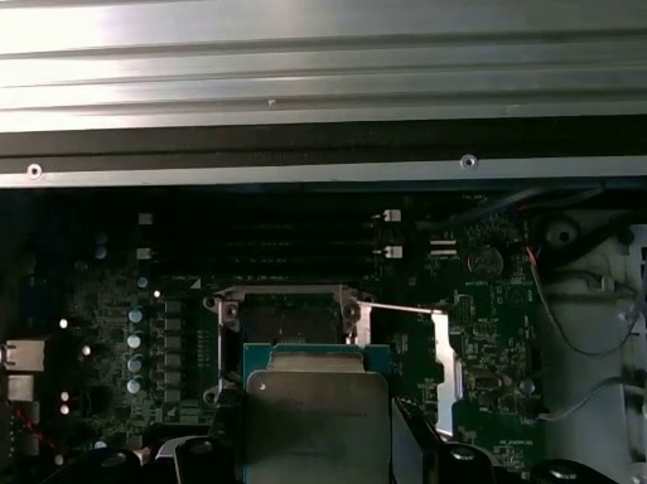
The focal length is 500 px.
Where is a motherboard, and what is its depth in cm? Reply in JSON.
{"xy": [134, 266], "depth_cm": 30.6}
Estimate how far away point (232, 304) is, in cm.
29.5
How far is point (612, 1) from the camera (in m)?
0.322
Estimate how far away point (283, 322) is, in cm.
29.4
